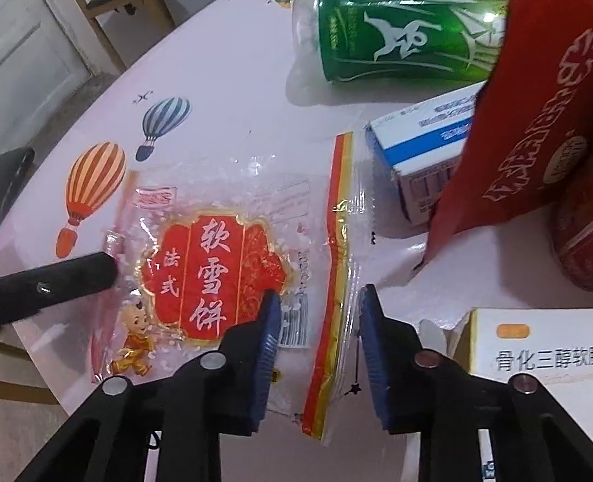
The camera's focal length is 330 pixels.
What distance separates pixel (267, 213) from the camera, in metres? 0.176 metres
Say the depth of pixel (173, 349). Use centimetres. 15.2 centimetres
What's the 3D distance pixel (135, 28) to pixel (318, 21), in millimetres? 1341 millimetres
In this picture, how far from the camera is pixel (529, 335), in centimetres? 9.6 centimetres
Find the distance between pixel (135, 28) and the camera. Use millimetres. 1045 millimetres
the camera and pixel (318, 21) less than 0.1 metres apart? no
